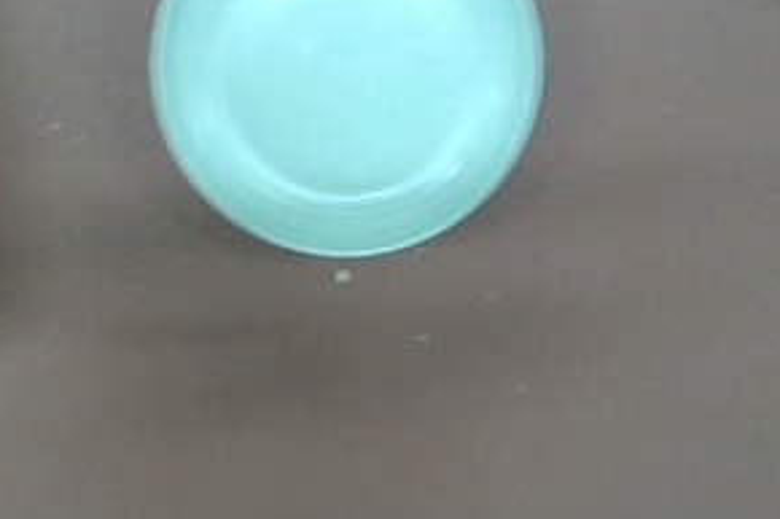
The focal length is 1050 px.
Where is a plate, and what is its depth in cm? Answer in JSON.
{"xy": [345, 41], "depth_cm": 55.0}
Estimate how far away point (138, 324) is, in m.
0.588
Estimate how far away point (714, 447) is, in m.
0.600
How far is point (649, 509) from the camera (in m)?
0.608
